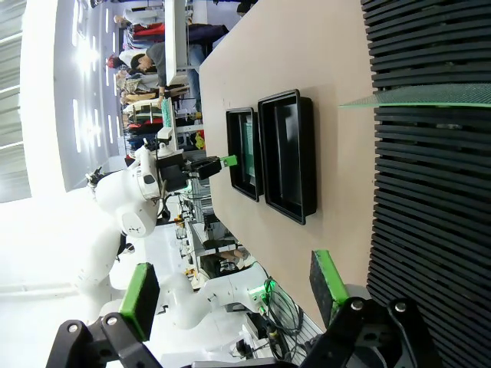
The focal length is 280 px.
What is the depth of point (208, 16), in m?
3.382
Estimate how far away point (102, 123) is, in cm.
627.7
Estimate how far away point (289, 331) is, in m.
0.899
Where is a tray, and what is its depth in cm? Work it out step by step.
Location: (285, 113)
Opposite edges: (284, 92), (292, 219)
Span in pixels = √((292 - 284)² + (219 - 92)²) = 127 px
Physical span ≈ 19.2 cm
Distance = focal length × physical span / span in pixels = 280 × 19.2 / 127 = 42.3 cm
